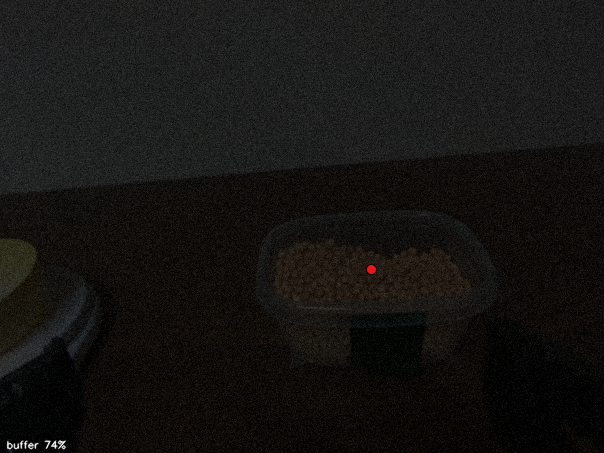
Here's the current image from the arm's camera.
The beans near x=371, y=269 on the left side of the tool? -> No.
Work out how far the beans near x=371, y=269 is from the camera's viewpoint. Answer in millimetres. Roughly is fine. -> 298 mm.
